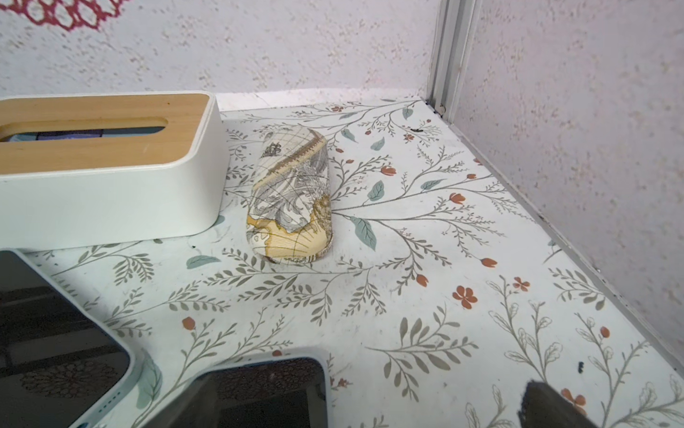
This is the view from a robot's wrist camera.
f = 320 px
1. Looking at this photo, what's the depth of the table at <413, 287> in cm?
23.2 centimetres
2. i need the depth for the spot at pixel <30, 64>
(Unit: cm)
41.1 centimetres
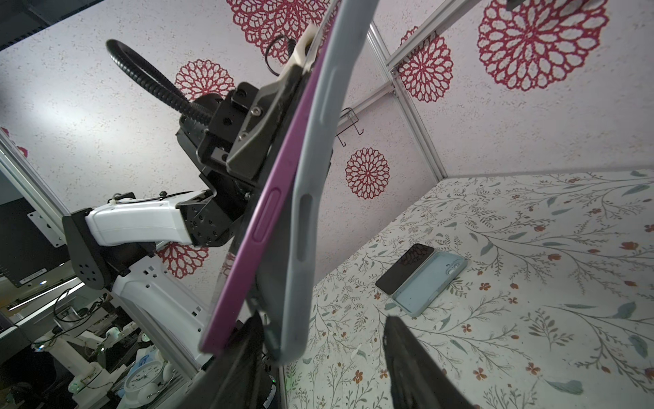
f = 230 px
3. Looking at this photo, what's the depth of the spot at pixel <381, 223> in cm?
84.1 centimetres
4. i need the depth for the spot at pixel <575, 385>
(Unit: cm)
22.9 centimetres
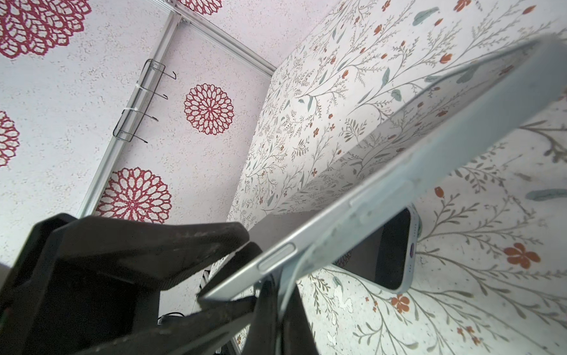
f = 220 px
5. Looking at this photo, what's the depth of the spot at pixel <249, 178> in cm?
64.7 centimetres
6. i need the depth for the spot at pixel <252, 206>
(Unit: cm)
55.7 centimetres
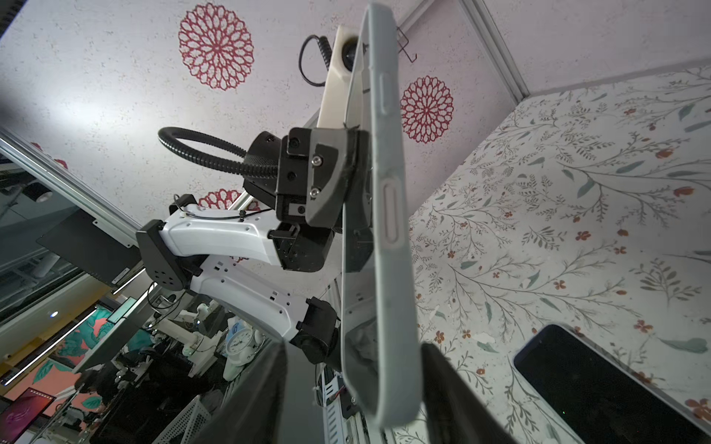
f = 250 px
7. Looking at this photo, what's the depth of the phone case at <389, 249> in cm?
6.5 centimetres
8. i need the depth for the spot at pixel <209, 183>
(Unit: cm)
67.1 centimetres
